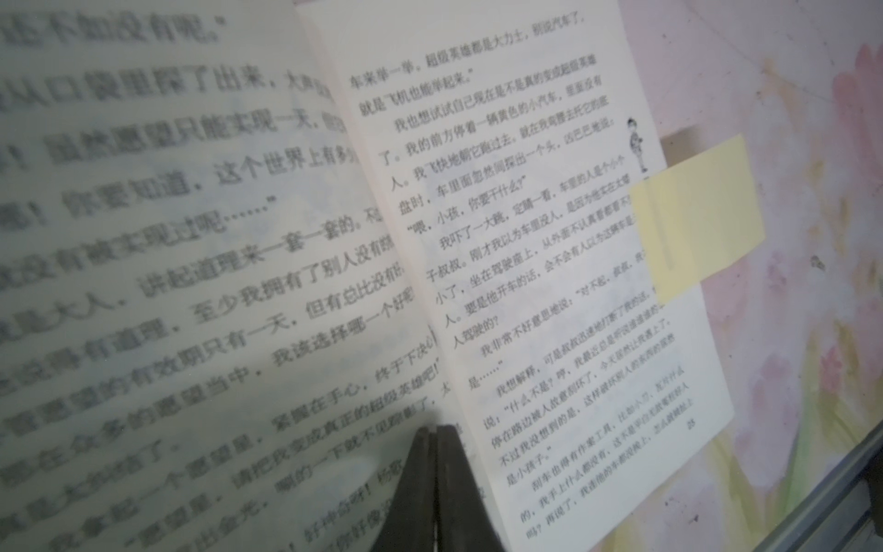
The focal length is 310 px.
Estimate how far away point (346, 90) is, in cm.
9.5
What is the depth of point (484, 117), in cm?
10.8
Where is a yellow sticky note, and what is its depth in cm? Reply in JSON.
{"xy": [697, 215], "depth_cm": 13.9}
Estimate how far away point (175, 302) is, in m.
0.066
